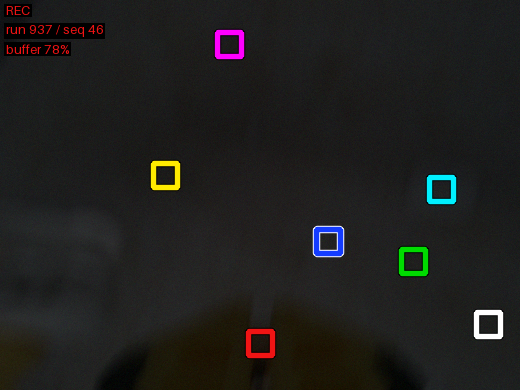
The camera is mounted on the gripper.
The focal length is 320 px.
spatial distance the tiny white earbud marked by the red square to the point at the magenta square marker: 40.3 centimeters
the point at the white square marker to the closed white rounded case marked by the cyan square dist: 12.2 centimeters
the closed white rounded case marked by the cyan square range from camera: 29.0 centimeters
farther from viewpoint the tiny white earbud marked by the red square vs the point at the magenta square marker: the point at the magenta square marker
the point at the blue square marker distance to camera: 31.9 centimeters
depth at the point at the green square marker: 29.8 centimeters
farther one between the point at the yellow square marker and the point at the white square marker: the point at the yellow square marker
